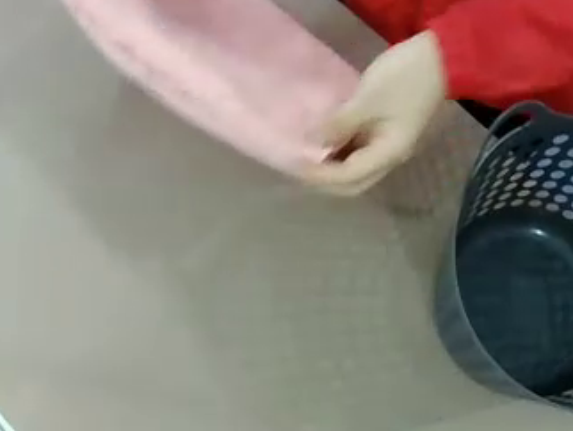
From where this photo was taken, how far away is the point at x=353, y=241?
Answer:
About 67.6 cm from the camera.
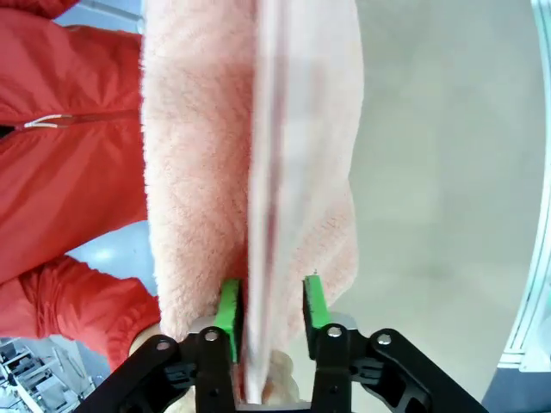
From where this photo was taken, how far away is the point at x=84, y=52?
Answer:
About 34.1 cm from the camera.
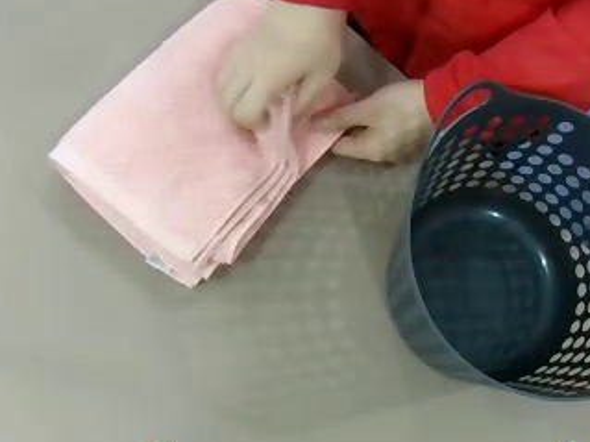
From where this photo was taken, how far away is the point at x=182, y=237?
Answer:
About 61.5 cm from the camera.
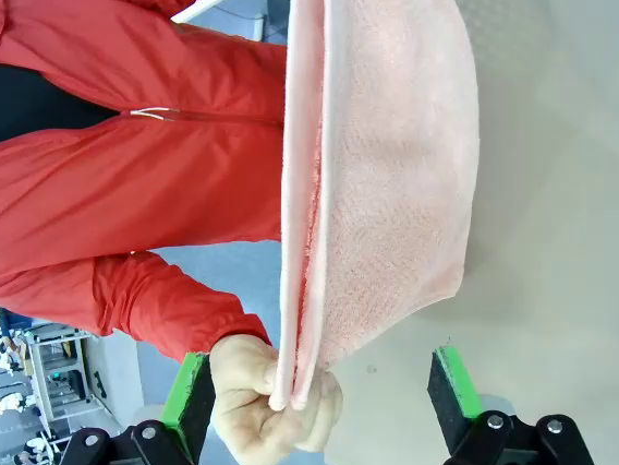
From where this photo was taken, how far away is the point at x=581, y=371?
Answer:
About 44.4 cm from the camera.
